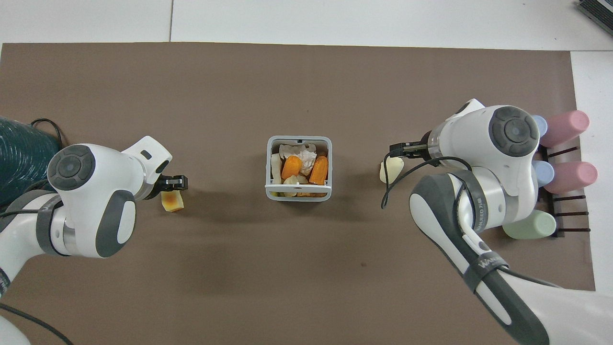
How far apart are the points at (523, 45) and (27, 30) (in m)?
1.418
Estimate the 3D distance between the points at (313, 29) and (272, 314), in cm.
78.3
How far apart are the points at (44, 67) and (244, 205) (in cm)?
69.3
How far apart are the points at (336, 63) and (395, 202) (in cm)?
42.2
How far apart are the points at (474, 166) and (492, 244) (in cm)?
45.9
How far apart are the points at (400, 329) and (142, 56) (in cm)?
101.3
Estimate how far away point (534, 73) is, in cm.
92.8
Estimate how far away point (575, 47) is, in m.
0.936
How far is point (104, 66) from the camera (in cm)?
92.5
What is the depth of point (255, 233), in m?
0.857
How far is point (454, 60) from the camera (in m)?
0.927
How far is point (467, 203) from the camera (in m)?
0.462
